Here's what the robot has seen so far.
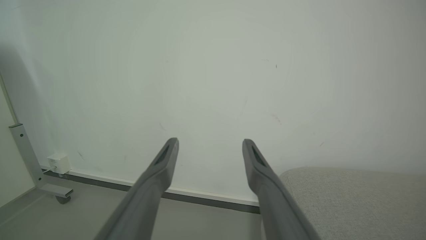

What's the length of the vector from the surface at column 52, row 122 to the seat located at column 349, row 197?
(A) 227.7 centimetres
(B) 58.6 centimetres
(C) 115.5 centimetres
C
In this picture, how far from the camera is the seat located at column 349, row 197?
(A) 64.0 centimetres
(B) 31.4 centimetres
B
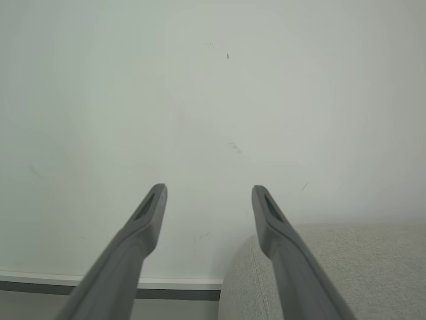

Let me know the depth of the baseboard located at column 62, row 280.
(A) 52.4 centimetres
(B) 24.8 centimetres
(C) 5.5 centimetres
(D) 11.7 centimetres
A
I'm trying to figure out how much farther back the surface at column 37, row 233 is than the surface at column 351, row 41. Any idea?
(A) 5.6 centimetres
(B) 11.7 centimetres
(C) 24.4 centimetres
B
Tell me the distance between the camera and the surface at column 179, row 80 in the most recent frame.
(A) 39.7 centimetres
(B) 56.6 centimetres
A
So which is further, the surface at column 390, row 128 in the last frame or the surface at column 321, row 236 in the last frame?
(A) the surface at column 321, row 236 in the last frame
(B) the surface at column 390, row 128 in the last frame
B
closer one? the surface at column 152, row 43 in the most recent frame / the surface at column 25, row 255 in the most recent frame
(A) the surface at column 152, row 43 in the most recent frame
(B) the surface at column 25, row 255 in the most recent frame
A
